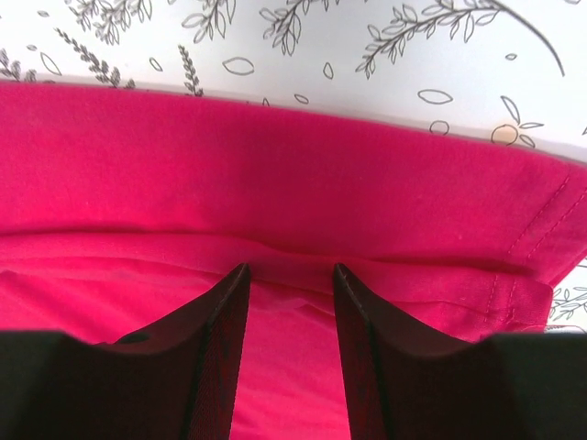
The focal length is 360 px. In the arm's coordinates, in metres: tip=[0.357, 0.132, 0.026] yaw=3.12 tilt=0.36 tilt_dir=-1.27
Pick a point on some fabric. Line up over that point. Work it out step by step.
Fabric: pixel (138, 194)
Spot straight below the gripper: (292, 260)
Error right in the picture ≈ -0.067 m
Error up in the picture ≈ 0.026 m
Picture right, in the arm's axes = (cos(yaw), sin(yaw)) = (cos(3.12), sin(3.12)) = (-1.000, 0.022)
Picture up, in the arm's axes = (-sin(yaw), cos(yaw)) = (-0.022, -1.000)
Move = error right * picture right + error up * picture up = -0.067 * (-1.000, 0.022) + 0.026 * (-0.022, -1.000) = (0.066, -0.027) m
Goal = tip + move = (0.357, 0.132) + (0.066, -0.027) = (0.423, 0.105) m
Length of the move = sqrt(0.066^2 + (-0.027)^2) = 0.071 m
Lined up already (within 0.02 m)? 0.071 >= 0.02, so no
